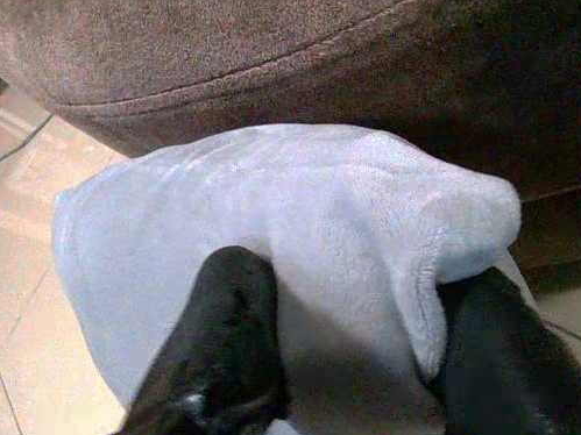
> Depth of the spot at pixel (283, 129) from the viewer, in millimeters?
141
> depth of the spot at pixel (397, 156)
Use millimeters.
93
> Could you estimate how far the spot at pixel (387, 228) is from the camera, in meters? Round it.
0.07
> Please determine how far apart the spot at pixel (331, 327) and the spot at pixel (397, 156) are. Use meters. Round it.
0.04
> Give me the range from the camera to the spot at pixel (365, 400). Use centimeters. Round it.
8
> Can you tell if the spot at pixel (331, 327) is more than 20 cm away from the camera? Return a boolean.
false
